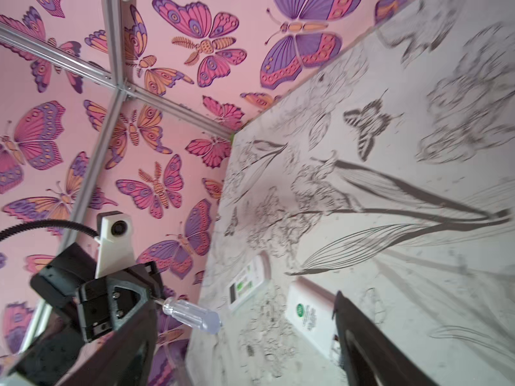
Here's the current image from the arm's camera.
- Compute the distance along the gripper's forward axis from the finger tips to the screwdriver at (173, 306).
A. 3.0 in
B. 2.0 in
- A
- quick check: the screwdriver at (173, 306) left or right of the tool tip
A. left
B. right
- A
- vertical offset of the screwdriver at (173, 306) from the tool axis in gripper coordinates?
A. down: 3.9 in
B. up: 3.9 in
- A
